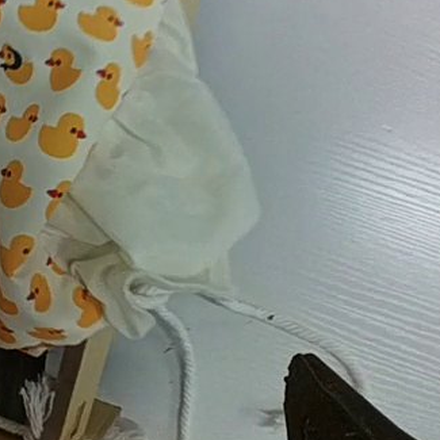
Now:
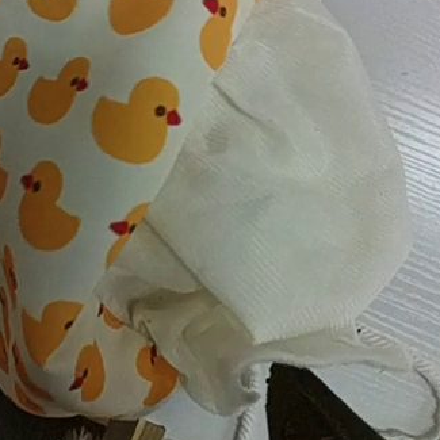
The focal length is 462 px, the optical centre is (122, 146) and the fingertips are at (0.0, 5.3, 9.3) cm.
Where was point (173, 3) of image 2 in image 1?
[81, 73]
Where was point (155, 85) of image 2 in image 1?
[70, 117]
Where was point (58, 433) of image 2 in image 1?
[25, 376]
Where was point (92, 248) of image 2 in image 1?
[38, 203]
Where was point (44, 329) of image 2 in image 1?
[11, 254]
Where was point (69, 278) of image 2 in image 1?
[26, 222]
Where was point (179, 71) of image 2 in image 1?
[84, 109]
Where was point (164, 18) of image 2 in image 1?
[76, 81]
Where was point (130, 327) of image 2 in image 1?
[69, 274]
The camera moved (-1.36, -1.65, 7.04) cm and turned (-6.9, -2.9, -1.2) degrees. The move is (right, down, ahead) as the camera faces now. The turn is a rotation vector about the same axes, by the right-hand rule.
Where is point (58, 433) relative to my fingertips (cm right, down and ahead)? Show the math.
Match in image 1: (25, 376)
Lens distortion: too large to triangulate
Depth by eye ≈ 15.6 cm
Right of the camera ≈ -2.5 cm
Down from the camera ≈ 11.3 cm
From the fingertips = (right, down, depth) − fingertips = (-2.5, 11.3, 15.6) − (0.0, 5.3, 9.3) = (-2.5, 6.0, 6.3) cm
Would closing now pinch that exact spot? no
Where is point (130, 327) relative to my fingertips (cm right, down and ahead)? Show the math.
Match in image 1: (69, 274)
Lens distortion: significant, but it mostly cancels in the depth
Without the rotation = (69, 274) rotated by (6.9, 2.9, 1.2) degrees = (92, 214)
Disparity in y = 214 − 327 = -113 px
Pixels from centre = 214 − 146 = 68 px
Depth = (focal length × move down − pixels from centre × move ahead) / disparity = (462 × (-1.65) − 68 × 7.04) / (-113) = (-762.3 − 478.72) / (-113) = -1241.02 / (-113) = 11.0 cm
Right of the camera ≈ 0.2 cm
Down from the camera ≈ 4.6 cm
From the fingertips = (right, down, depth) − fingertips = (0.2, 4.6, 11.0) − (0.0, 5.3, 9.3) = (0.2, -0.7, 1.7) cm
Would closing now pinch that exact spot? no
